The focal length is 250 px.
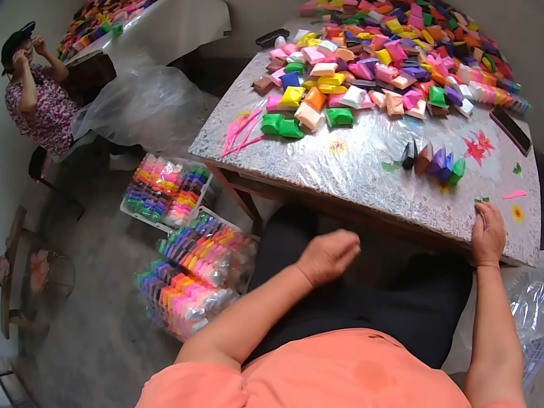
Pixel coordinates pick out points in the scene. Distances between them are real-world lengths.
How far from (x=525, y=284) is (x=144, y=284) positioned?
1273mm

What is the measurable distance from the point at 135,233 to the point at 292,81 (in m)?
1.157

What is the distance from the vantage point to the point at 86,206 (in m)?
1.284

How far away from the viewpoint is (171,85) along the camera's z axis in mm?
1027

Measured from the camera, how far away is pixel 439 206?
418 millimetres

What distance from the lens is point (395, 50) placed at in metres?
0.499

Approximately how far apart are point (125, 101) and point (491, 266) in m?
1.433

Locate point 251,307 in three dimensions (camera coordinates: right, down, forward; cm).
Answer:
(-3.6, 15.9, 35.6)

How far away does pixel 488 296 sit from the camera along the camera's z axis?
276 mm

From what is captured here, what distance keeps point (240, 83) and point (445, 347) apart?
0.857 meters

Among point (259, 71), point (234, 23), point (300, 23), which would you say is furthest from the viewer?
point (234, 23)

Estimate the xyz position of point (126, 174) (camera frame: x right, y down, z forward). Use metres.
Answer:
(-0.925, -0.193, 1.349)

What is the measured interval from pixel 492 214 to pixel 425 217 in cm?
15.7

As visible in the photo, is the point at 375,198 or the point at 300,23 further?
the point at 300,23

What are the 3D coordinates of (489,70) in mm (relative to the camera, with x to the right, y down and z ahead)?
(783, -528, 539)

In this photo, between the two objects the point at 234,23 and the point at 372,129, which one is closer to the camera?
the point at 372,129

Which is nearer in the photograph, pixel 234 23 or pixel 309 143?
pixel 309 143

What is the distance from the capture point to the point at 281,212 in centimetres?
65.9

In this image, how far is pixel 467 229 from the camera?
1.275 feet

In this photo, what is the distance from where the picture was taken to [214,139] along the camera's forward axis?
1.880 feet

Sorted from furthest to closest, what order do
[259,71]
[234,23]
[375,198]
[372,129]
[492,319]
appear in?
[234,23] > [259,71] > [372,129] > [375,198] > [492,319]

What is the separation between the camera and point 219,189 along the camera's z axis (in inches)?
47.28

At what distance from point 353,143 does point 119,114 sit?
43.49 inches
